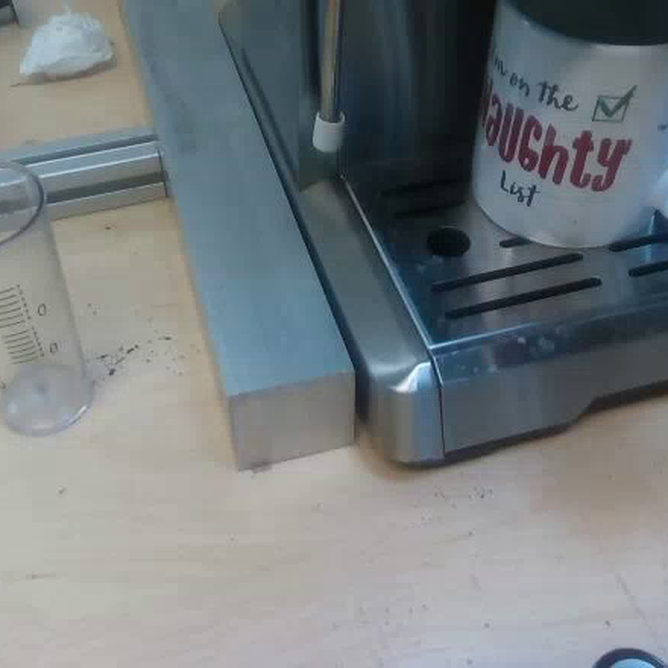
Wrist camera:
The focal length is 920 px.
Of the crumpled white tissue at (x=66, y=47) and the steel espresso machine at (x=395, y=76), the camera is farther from the crumpled white tissue.
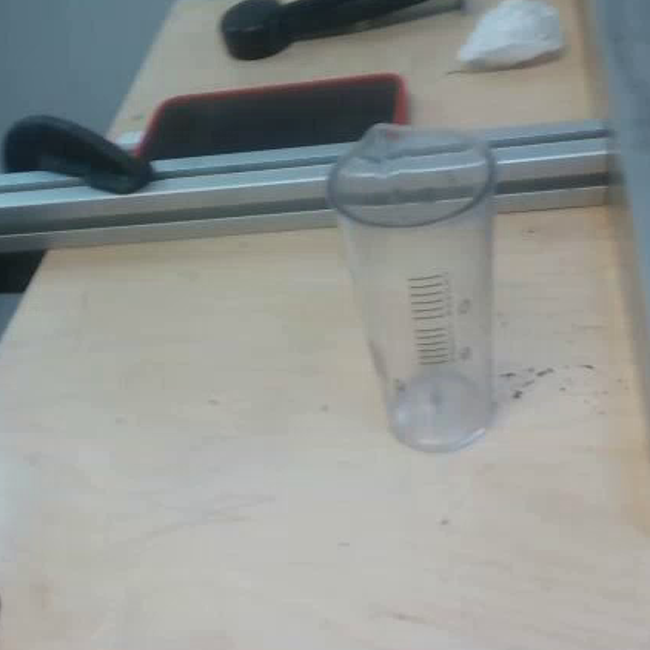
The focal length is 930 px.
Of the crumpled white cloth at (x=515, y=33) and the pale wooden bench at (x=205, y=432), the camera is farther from the crumpled white cloth.
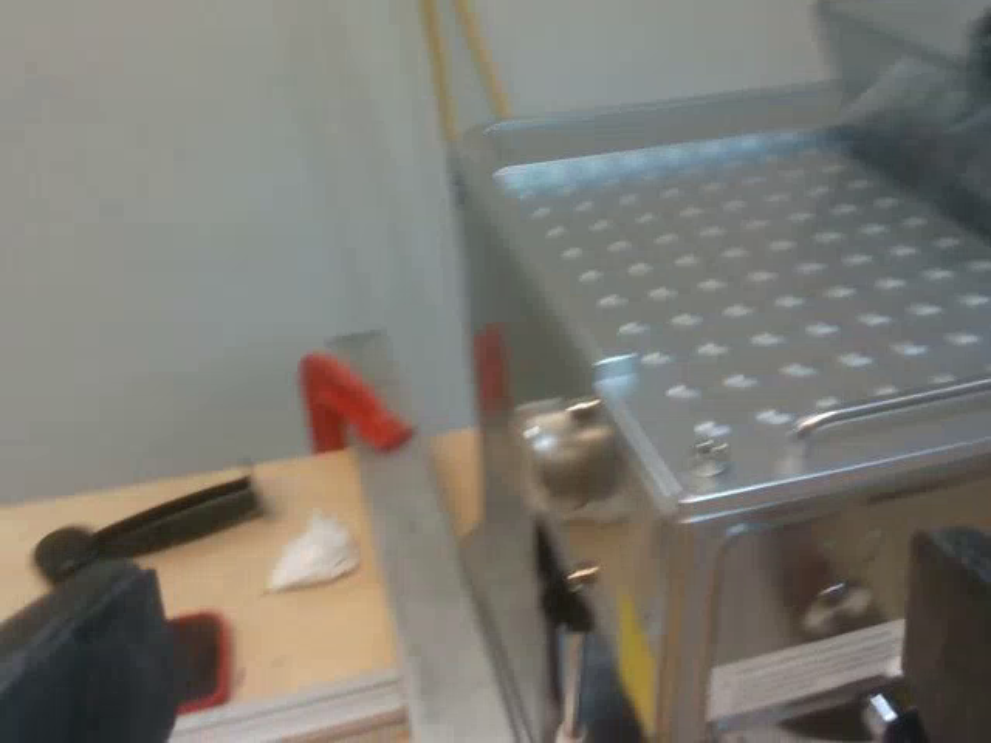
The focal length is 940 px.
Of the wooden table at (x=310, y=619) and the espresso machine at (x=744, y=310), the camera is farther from the wooden table.
